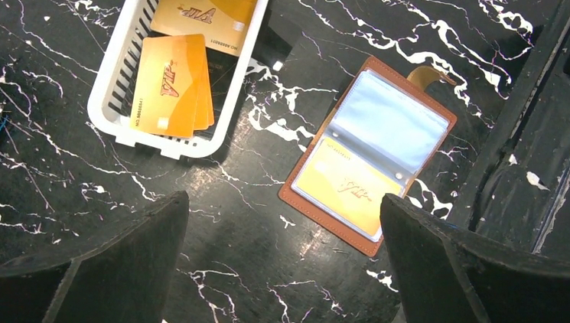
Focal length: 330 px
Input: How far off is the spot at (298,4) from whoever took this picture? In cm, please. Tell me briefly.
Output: The spot at (298,4) sits 33.1 cm from the camera.
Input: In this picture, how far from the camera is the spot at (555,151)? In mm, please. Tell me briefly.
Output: The z-distance from the camera to the spot at (555,151) is 351 mm.
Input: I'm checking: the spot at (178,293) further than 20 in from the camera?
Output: No
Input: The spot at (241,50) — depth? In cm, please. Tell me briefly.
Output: The camera is separated from the spot at (241,50) by 27.7 cm.
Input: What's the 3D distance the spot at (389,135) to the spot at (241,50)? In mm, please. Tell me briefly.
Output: The spot at (241,50) lies at a distance from the spot at (389,135) of about 152 mm.
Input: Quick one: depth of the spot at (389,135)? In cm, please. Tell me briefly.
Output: The spot at (389,135) appears at a camera distance of 30.4 cm.
